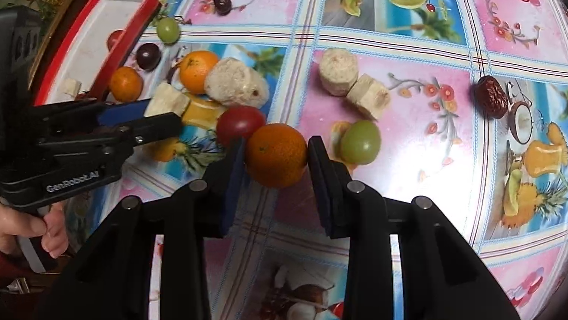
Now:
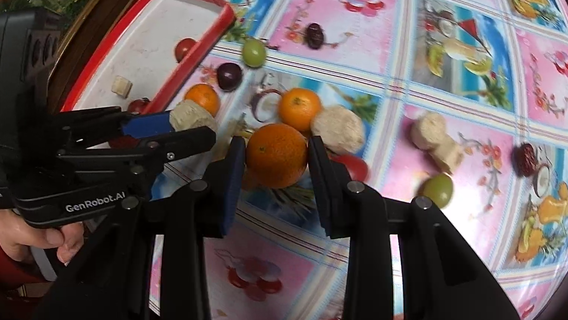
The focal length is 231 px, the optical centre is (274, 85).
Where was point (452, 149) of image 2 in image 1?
[369, 89]
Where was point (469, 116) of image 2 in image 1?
[401, 54]
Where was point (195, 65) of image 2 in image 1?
[125, 53]
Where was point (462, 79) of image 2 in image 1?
[389, 16]
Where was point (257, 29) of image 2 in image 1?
[176, 10]
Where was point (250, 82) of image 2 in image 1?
[167, 58]
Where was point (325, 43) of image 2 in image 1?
[233, 7]
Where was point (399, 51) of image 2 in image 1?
[309, 0]
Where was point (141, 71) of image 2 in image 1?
[87, 70]
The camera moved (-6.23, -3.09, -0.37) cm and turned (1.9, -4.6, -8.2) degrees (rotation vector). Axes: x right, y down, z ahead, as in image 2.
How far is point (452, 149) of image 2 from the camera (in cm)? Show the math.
In image 1: (369, 89)
Lens distortion: too large to triangulate
Estimated depth ≈ 12.1 cm
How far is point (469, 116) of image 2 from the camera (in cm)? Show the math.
In image 1: (401, 54)
Lens distortion: too large to triangulate
Estimated depth ≈ 14.5 cm
